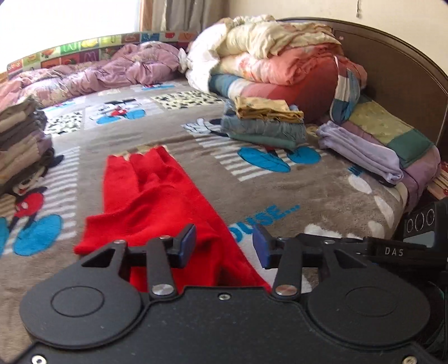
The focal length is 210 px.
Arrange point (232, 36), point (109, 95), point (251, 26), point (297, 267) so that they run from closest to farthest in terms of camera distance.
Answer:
1. point (297, 267)
2. point (251, 26)
3. point (232, 36)
4. point (109, 95)

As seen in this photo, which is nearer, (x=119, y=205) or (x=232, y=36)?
(x=119, y=205)

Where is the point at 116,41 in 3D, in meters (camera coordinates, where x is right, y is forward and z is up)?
(-0.858, 1.208, 1.096)

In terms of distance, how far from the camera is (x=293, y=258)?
0.078 m

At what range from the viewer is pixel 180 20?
4.513 feet

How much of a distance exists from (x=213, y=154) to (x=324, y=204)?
26.3 centimetres

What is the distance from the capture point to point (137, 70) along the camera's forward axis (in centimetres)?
118.3

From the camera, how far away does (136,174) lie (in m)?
0.355

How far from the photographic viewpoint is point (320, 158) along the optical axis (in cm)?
49.6

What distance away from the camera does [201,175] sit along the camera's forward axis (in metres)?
0.400

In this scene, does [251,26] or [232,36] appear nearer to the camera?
[251,26]

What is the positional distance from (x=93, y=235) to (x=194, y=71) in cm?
109.1

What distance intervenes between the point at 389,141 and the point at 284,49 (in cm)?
50.4

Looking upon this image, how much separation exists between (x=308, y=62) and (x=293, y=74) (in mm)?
118

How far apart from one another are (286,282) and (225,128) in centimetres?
48.5

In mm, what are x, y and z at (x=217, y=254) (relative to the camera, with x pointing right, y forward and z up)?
(-8, 204, -76)

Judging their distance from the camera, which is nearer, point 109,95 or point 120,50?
point 109,95

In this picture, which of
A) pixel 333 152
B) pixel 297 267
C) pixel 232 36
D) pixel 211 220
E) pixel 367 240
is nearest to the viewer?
pixel 297 267

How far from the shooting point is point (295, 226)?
309 mm

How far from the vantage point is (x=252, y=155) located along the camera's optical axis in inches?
18.84

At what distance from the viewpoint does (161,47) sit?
4.152 feet

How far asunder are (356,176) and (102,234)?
0.540 meters

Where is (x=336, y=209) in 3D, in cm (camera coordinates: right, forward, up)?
(20.6, 34.5, -5.2)
